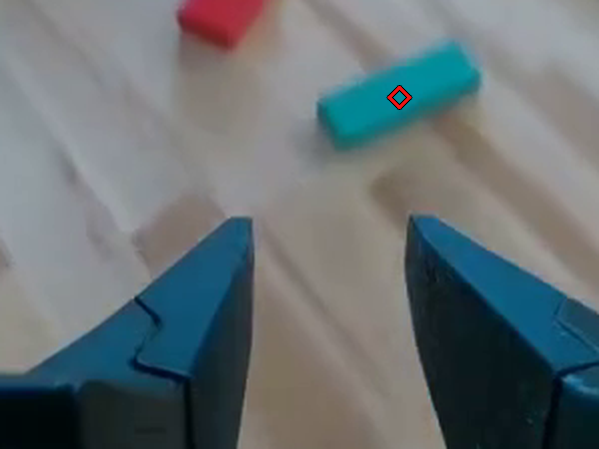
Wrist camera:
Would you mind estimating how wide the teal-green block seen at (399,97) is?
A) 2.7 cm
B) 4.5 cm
A) 2.7 cm
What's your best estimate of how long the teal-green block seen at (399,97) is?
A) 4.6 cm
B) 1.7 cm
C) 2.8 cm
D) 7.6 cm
D) 7.6 cm
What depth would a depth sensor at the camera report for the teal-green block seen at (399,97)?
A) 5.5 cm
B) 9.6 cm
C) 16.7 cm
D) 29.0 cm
D) 29.0 cm
